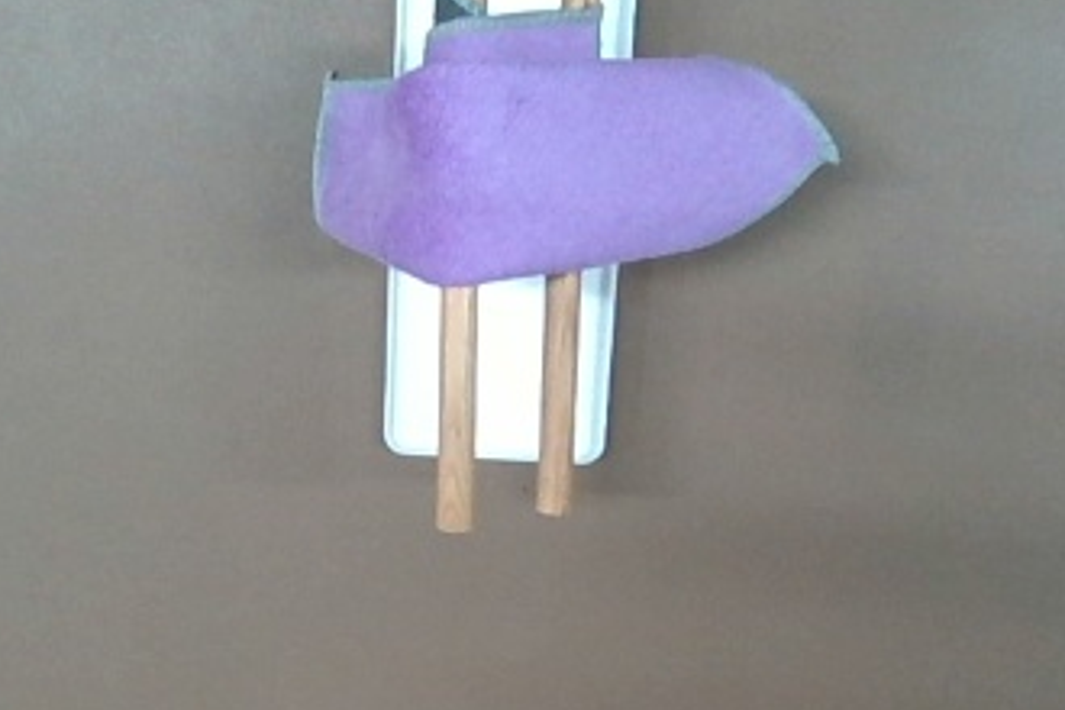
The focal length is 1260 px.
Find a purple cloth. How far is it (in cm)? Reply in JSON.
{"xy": [521, 156], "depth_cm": 44.2}
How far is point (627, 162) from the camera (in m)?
0.461
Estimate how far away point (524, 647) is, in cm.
63.9
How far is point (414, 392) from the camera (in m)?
0.591
